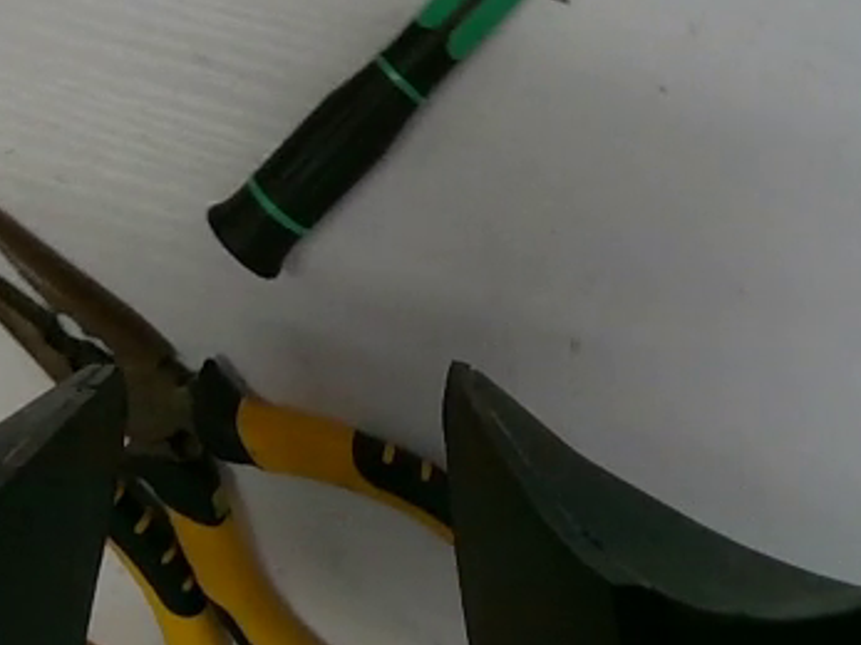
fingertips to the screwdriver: 5.5 cm
